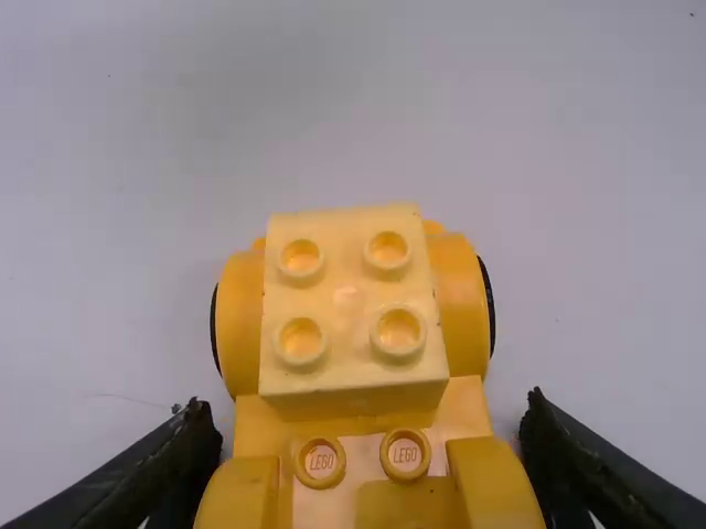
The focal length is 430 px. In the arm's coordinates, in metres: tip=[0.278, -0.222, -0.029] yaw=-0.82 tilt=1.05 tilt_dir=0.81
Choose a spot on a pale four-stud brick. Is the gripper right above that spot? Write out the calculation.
Pale four-stud brick: pixel (348, 295)
Where the gripper would land: (364, 424)
Gap right in the image: about -0.001 m
Gap up in the image: about 0.016 m
Image right, in the arm's axes = (cos(yaw), sin(yaw)) = (cos(-0.82), sin(-0.82)) = (0.682, -0.731)
Image up, in the arm's axes = (-sin(yaw), cos(yaw)) = (0.731, 0.682)
Move = gap right * image right + gap up * image up = -0.001 * (0.682, -0.731) + 0.016 * (0.731, 0.682) = (0.011, 0.012) m
Target = tip + move = (0.278, -0.222) + (0.011, 0.012) = (0.289, -0.210) m
Distance to move = sqrt(0.011^2 + 0.012^2) = 0.016 m
Lined up (within 0.02 m)? 0.016 < 0.02, so yes
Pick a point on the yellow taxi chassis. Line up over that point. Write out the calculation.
Yellow taxi chassis: pixel (462, 298)
Where the gripper would land: (364, 424)
Gap right in the image: about 0.022 m
Gap up in the image: about 0.021 m
Image right, in the arm's axes = (cos(yaw), sin(yaw)) = (cos(-0.82), sin(-0.82)) = (0.682, -0.731)
Image up, in the arm's axes = (-sin(yaw), cos(yaw)) = (0.731, 0.682)
Move = gap right * image right + gap up * image up = 0.022 * (0.682, -0.731) + 0.021 * (0.731, 0.682) = (0.030, -0.002) m
Target = tip + move = (0.278, -0.222) + (0.030, -0.002) = (0.308, -0.224) m
Distance to move = sqrt(0.030^2 + (-0.002)^2) = 0.030 m
Lined up before the move (within 0.02 m)? 0.030 >= 0.02, so no
